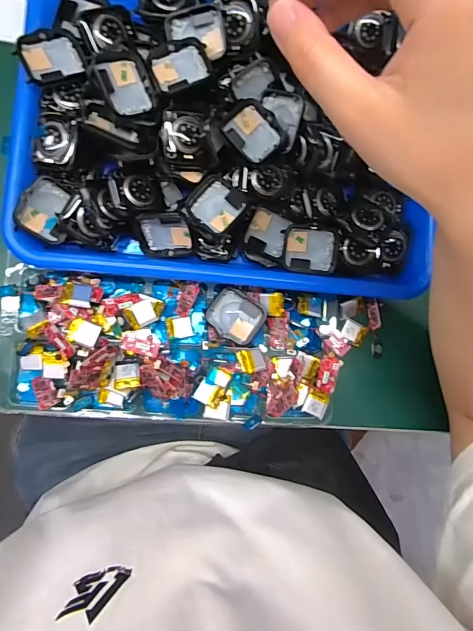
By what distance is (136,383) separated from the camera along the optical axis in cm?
31.0

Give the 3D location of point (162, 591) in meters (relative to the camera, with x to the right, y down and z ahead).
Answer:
(-0.040, 0.148, 0.221)

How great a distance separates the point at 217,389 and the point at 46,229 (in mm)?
175

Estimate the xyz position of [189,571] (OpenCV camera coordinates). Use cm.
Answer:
(-2.7, 14.8, 23.7)

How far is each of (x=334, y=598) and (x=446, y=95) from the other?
0.824 ft

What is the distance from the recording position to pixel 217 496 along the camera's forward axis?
11.85 inches

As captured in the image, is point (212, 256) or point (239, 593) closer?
point (239, 593)

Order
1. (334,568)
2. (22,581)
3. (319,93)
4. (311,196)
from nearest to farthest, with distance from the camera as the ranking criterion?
(319,93), (22,581), (334,568), (311,196)

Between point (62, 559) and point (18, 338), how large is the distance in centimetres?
15.9

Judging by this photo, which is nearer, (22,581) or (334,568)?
(22,581)

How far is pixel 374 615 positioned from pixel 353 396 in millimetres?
167

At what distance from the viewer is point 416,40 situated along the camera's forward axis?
148 mm

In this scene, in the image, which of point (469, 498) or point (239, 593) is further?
point (469, 498)

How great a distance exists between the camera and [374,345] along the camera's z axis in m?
0.354

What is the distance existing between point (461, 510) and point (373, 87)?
257 mm

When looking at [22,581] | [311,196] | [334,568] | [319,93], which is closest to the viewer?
[319,93]

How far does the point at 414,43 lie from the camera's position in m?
0.149

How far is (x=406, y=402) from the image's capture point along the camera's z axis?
13.60 inches

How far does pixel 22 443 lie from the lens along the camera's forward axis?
49.3 cm

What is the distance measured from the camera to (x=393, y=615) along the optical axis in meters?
0.222

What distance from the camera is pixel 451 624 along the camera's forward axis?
219mm

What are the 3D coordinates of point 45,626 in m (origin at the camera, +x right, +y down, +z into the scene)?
(-0.090, 0.147, 0.194)

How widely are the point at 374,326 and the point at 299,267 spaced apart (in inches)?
3.37
